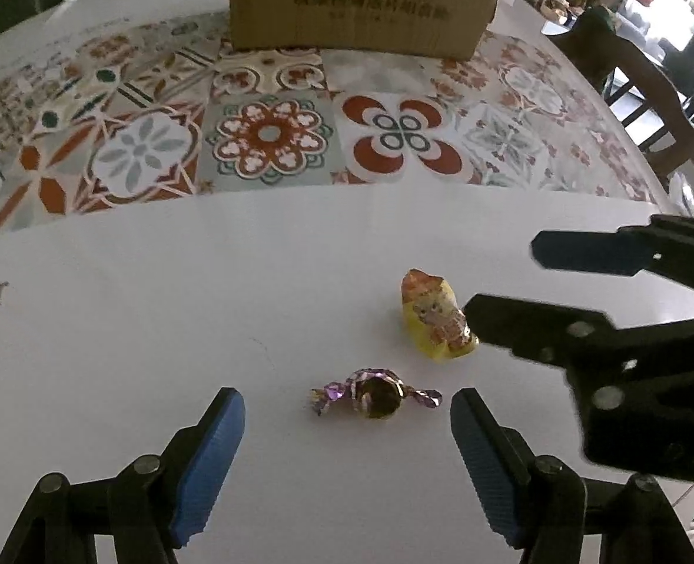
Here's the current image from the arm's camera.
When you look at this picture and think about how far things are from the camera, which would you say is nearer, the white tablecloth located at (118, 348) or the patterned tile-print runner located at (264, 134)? The white tablecloth
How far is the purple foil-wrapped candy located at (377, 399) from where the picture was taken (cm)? Approx. 14.5 centimeters
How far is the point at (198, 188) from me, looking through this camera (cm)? Approx. 19.5 centimeters
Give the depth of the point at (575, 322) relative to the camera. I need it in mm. Approx. 88 millimeters
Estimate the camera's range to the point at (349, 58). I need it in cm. Approx. 27.5 centimeters
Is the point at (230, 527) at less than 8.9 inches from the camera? Yes
